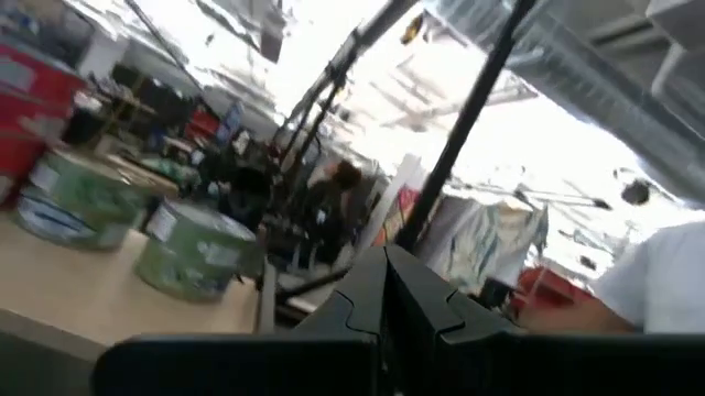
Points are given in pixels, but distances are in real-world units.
straight-line distance the spot at 307,57 to the spot at 627,64	2.76 meters
camera range to the spot at 91,262	0.28 meters
the spot at 91,262 distance from the spot at 510,250	2.89 meters
farther target (the spot at 627,64, the spot at 307,57)	The spot at 307,57
the spot at 510,250 camera range	2.77 meters
camera-to-spot at 559,32 distance	2.37 meters
